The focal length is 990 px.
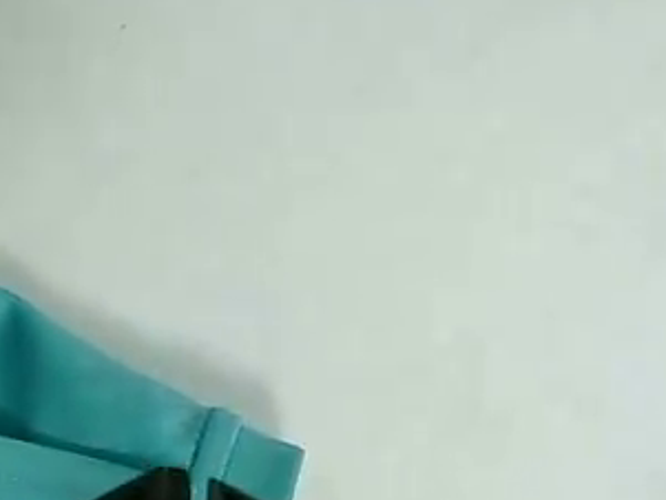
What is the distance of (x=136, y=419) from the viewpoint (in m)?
0.23

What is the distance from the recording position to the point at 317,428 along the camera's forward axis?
0.832ft

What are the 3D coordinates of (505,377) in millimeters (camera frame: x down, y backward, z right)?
(34, -266, 45)

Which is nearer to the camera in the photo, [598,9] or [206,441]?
[206,441]

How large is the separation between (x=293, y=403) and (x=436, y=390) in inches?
1.51

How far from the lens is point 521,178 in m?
0.27

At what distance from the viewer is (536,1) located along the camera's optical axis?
280mm

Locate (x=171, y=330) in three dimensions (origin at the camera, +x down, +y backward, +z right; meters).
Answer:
(0.020, -0.247, -0.040)

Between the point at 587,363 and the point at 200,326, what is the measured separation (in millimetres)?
104

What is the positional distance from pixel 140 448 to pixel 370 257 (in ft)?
0.26

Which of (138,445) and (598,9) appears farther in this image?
(598,9)

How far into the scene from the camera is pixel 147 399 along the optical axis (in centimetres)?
23.2

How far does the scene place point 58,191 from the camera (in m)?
0.24

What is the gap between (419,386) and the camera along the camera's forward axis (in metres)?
0.26

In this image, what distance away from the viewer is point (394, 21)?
27.0 cm

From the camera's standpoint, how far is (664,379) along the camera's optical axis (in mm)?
277

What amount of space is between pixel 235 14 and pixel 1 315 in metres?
0.10

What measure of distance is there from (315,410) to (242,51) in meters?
0.09

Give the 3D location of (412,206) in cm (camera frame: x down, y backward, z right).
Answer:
(-1.1, -26.5, 2.1)

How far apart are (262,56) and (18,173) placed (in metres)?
0.07
